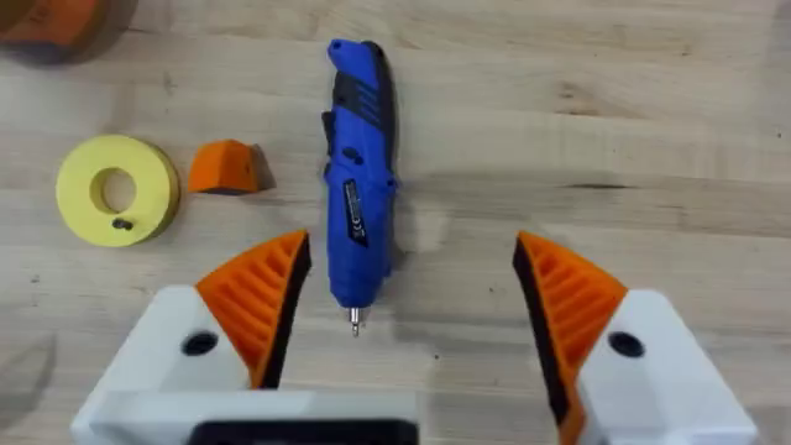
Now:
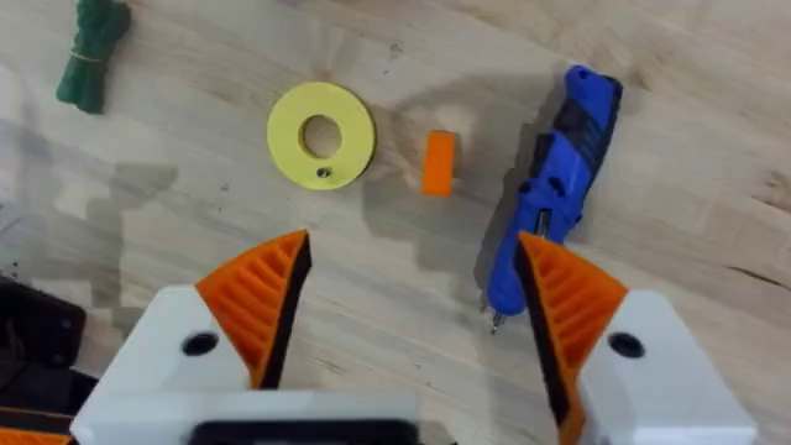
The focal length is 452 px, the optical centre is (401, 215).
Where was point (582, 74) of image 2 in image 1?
[337, 45]
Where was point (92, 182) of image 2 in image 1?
out of view
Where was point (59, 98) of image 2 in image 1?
out of view
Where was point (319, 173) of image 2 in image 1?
[115, 225]
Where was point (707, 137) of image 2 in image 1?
[489, 73]
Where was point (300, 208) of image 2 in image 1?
[122, 273]
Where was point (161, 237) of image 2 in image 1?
out of view
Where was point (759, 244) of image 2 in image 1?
[585, 154]
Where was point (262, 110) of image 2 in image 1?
[55, 186]
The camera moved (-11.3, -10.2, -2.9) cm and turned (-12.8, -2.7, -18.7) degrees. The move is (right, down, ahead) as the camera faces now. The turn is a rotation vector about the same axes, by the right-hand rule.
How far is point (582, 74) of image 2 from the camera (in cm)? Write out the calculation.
Same point in image 1: (337, 45)
Lens distortion: small
With the camera's turn undone = (337, 45) rotated by (12.8, 2.7, 18.7) degrees = (434, -91)
Shift in y = -91 - 74 = -165 px
Pixels from centre = -91 - 215 = -306 px
Depth = (focal length * move down - pixels from centre * move ahead) / shift = (452 * (-10.2) - (-306) * (-2.9)) / (-165) = (-4610.4 - 887.4) / (-165) = -5497.8 / (-165) = 33.3 cm
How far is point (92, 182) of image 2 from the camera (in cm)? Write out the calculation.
Same point in image 1: out of view, so can't triangulate
Estimated depth ~ 41.2 cm
